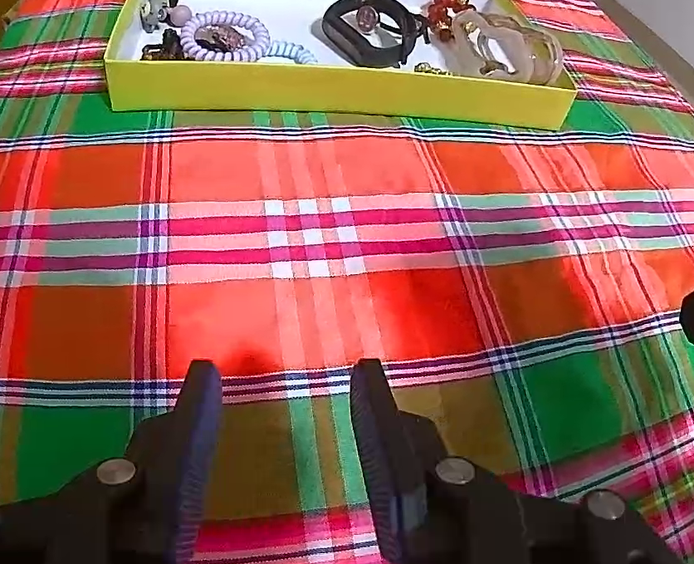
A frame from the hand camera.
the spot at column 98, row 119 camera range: 245 mm
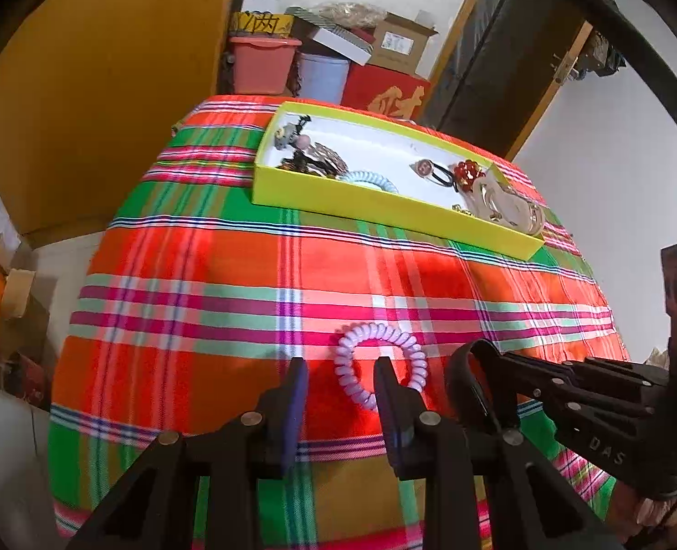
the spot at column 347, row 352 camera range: 142 mm
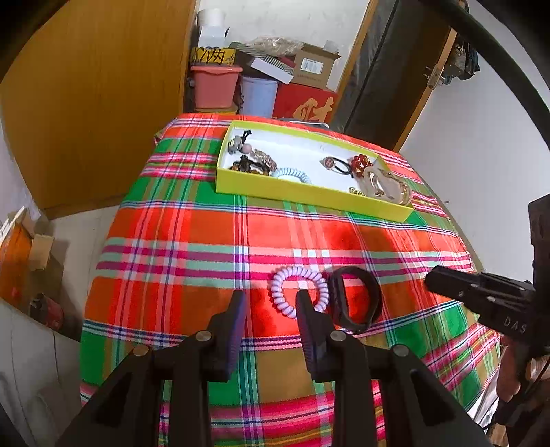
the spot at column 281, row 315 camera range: 167 mm
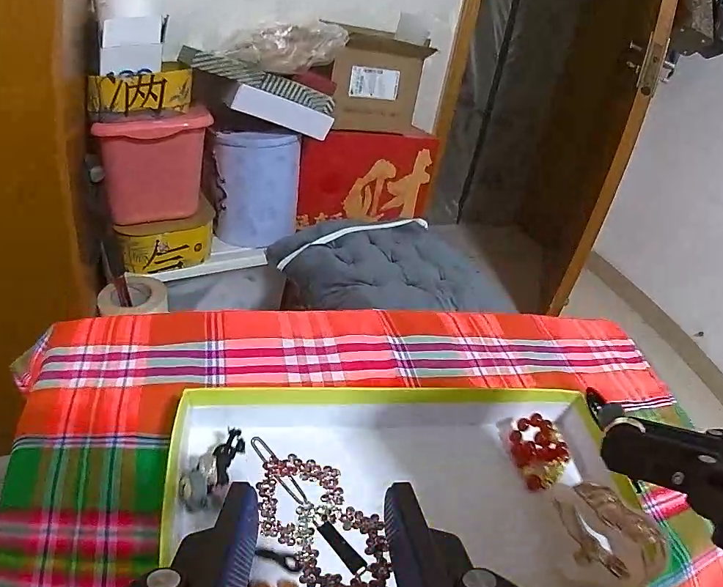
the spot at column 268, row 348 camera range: 326 mm
